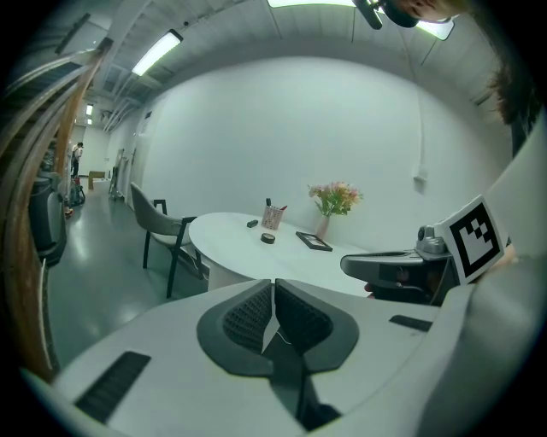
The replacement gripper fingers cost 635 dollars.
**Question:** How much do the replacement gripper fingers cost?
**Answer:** 635 dollars

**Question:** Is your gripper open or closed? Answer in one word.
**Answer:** Closed

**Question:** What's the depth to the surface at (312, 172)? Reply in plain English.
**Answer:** Seen from the camera, the surface at (312, 172) lies at a depth of 78 cm.

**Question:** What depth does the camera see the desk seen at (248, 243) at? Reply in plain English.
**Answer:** Seen from the camera, the desk seen at (248, 243) lies at a depth of 40 cm.

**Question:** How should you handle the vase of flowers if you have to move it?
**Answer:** Grip the vase gently and keep it upright.

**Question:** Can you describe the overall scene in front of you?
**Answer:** I see an indoor room with white walls, a smooth grey-green floor and bright ceiling lights. A white table with a rounded end holds a vase of flowers, a pen holder and a few small dark items, with a chair beside it. A corridor stretches away on the left, and another gripper-like device with a black-and-white square marker is on the right.

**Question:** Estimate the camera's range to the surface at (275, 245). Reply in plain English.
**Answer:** The camera is separated from the surface at (275, 245) by 44 cm.

